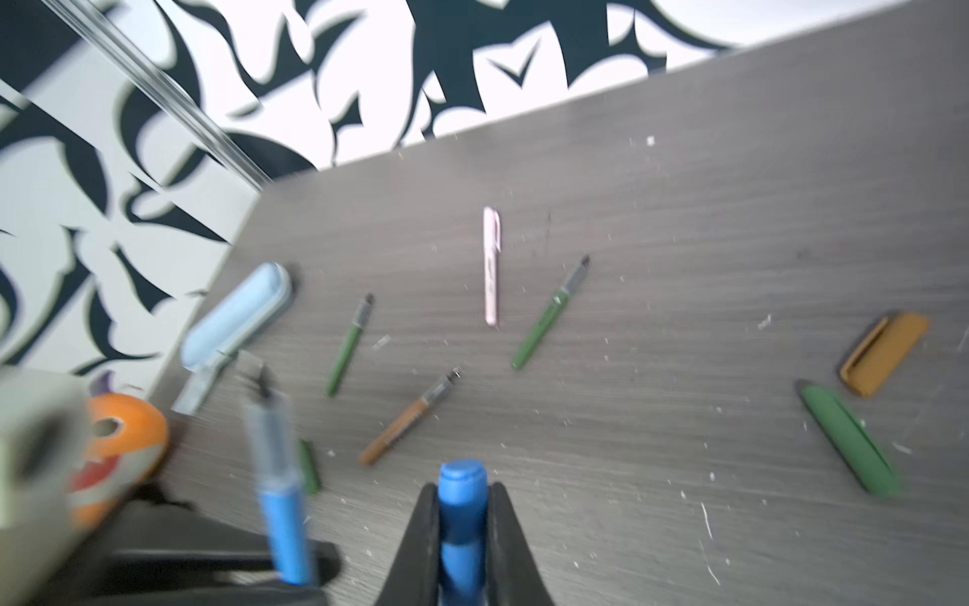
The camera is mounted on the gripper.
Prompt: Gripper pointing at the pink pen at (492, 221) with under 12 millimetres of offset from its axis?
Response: no

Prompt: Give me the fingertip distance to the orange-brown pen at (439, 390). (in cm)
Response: 23.4 centimetres

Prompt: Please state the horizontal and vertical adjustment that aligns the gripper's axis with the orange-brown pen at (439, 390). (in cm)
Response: 2.9 centimetres left; 12.5 centimetres down

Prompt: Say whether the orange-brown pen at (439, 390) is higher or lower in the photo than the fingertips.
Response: higher

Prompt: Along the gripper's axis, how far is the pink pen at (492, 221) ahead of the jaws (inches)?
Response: 12.9 inches

